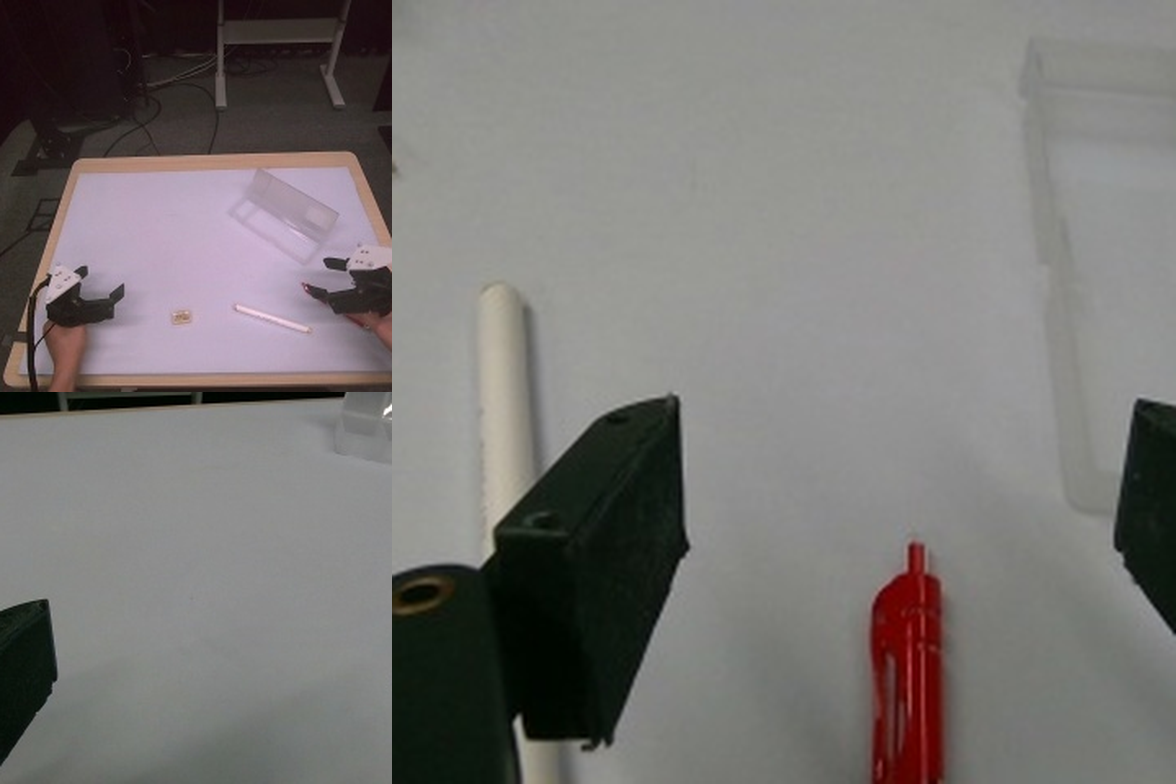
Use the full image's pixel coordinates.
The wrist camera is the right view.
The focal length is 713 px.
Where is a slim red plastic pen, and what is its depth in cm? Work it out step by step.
Location: (909, 671)
Edges: (874, 662), (942, 662)
Size in the image = 942 - 874 = 68 px
Actual size ≈ 1.5 cm
Distance = focal length × actual size / size in the image = 713 × 1.5 / 68 = 15.7 cm
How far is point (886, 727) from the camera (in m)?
0.148
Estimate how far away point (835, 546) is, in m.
0.177
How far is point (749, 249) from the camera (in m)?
0.241
